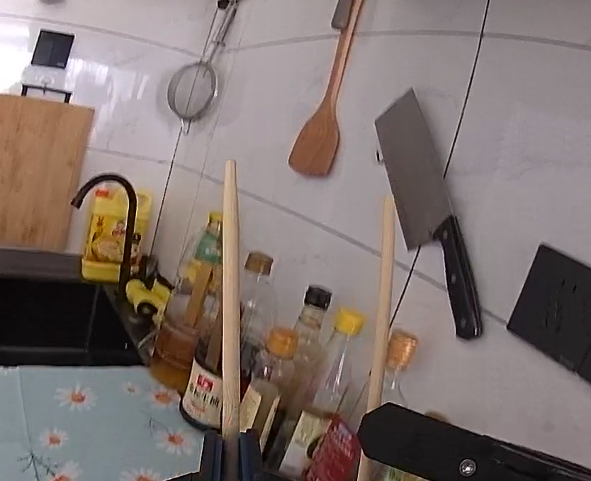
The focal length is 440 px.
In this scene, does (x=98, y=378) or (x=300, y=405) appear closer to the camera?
(x=300, y=405)

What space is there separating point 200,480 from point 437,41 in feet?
1.831

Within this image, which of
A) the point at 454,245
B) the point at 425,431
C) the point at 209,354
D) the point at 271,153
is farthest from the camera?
the point at 271,153

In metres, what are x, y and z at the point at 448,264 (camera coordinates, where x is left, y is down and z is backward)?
(-0.158, 0.019, -0.434)

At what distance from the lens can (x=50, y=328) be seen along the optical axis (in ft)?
3.089

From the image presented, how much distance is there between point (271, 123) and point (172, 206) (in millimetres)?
421

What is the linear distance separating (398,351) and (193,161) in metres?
0.732

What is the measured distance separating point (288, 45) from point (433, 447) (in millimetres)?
766

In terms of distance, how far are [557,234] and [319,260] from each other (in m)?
0.337

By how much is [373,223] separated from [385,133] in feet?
0.384

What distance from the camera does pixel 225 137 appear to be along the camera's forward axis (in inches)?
35.25

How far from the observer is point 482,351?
40.5 centimetres

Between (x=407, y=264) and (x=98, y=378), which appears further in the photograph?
(x=98, y=378)

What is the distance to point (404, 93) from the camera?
0.508 metres

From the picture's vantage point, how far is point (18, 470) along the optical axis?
0.365 m

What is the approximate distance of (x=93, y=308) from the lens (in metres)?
1.000

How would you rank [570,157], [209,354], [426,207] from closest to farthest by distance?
[570,157]
[426,207]
[209,354]

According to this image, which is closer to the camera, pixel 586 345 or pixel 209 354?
pixel 586 345

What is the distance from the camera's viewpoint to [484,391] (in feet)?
1.293

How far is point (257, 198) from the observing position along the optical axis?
76.7 centimetres

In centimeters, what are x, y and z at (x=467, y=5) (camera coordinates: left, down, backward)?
(-22.1, -30.5, -46.7)

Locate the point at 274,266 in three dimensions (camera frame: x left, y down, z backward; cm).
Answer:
(3.3, 4.1, -69.9)

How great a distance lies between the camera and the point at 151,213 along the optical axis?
3.671ft
